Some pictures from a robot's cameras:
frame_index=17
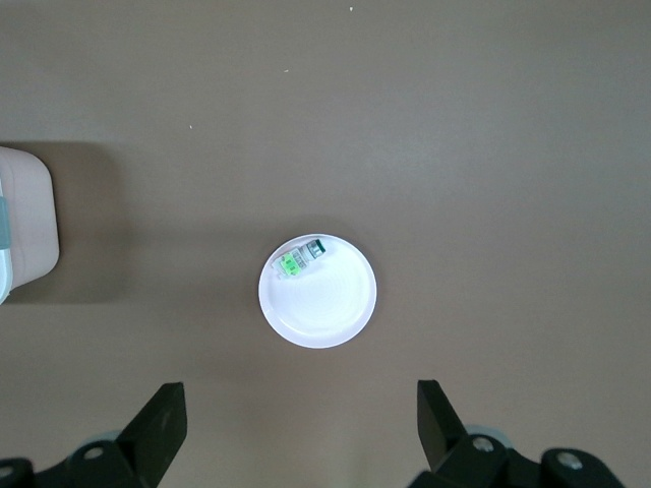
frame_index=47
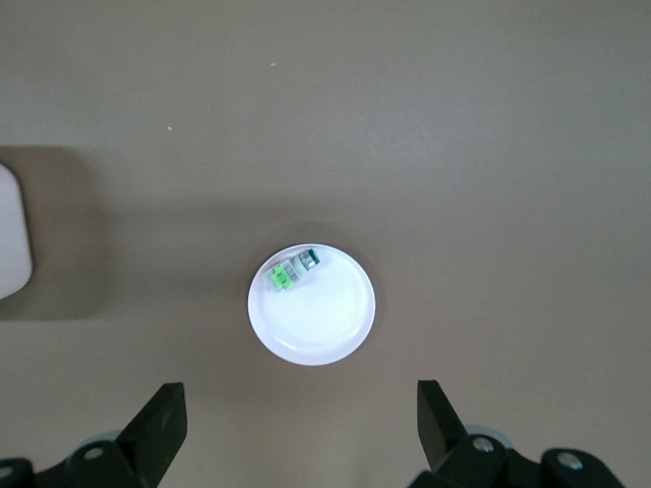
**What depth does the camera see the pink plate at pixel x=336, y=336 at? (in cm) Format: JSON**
{"answer_cm": 59.4}

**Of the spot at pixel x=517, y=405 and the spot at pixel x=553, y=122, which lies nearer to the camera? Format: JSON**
{"answer": "spot at pixel x=553, y=122"}

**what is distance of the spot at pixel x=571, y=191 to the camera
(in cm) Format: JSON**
{"answer_cm": 55.1}

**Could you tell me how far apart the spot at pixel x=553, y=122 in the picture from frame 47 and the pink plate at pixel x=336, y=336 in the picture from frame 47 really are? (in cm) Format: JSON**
{"answer_cm": 42.9}

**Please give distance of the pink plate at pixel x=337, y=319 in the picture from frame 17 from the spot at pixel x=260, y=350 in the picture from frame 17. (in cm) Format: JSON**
{"answer_cm": 13.7}

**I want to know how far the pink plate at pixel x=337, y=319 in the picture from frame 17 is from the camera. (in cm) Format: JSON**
{"answer_cm": 63.7}

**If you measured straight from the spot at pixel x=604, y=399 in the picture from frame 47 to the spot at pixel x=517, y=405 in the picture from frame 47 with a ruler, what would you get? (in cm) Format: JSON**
{"answer_cm": 13.6}

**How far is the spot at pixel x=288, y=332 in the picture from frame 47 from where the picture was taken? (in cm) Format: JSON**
{"answer_cm": 59.3}

